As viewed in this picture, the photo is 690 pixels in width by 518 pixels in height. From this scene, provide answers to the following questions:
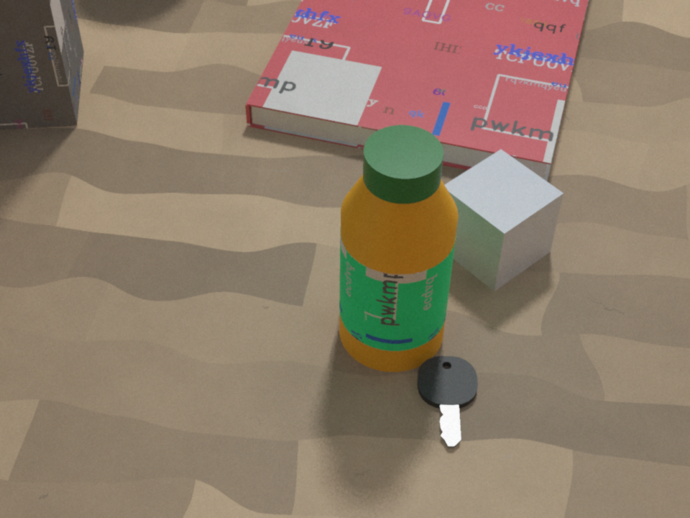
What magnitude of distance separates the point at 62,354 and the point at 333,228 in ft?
0.463

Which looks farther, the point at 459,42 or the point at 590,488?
the point at 459,42

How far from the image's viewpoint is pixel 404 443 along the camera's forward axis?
0.445m

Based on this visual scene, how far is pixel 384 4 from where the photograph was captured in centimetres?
62.7

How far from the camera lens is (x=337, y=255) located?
515 millimetres

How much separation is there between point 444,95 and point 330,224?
10.1 centimetres

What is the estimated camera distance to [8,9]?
0.519m

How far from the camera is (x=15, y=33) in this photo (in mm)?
529

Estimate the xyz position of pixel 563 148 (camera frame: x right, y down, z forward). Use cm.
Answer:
(11.5, -5.8, 56.8)

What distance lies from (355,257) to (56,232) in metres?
0.173

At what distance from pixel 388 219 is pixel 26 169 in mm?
231

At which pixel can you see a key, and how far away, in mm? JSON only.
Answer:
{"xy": [448, 391], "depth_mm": 459}

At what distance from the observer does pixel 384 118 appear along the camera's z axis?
0.559 metres

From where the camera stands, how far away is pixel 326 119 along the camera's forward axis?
558 mm

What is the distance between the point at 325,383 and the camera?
465 millimetres

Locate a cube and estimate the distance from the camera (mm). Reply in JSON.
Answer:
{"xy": [502, 219], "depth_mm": 478}

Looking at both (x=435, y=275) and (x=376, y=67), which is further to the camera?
(x=376, y=67)

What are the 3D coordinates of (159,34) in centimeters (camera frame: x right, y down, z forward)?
(-10.8, -13.1, 63.1)

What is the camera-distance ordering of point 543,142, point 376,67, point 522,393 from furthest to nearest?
1. point 376,67
2. point 543,142
3. point 522,393
